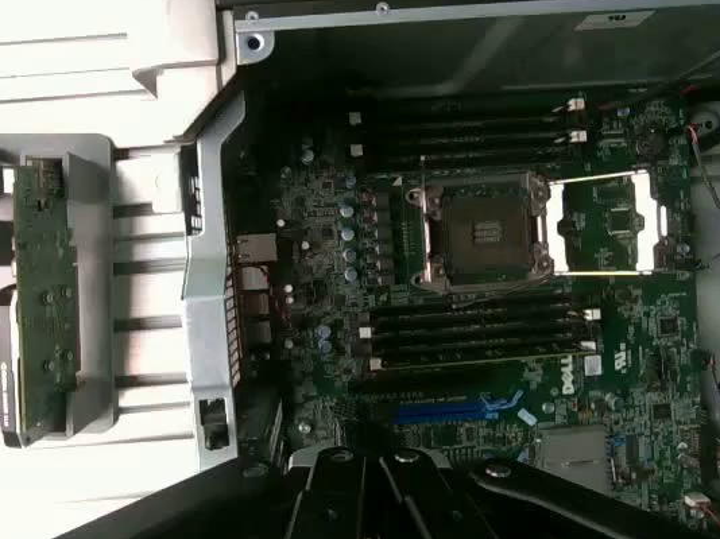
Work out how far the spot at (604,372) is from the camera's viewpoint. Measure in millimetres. Approximately 369 mm
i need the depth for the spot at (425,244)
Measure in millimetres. Approximately 350 mm
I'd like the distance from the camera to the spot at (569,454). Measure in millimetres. Approximately 365 mm
